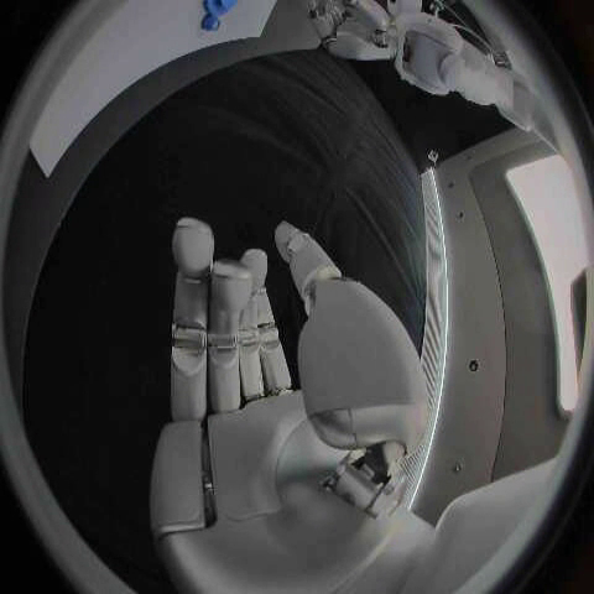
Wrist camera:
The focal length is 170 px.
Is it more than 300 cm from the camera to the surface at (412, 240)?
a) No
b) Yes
a
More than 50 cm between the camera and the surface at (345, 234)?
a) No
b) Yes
b
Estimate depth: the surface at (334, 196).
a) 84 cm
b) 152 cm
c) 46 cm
a
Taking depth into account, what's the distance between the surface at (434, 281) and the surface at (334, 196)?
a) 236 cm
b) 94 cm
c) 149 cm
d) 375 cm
c
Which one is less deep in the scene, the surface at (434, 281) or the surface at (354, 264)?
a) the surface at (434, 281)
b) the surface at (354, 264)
b
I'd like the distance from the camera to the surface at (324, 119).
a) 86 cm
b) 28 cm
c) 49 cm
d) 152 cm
a
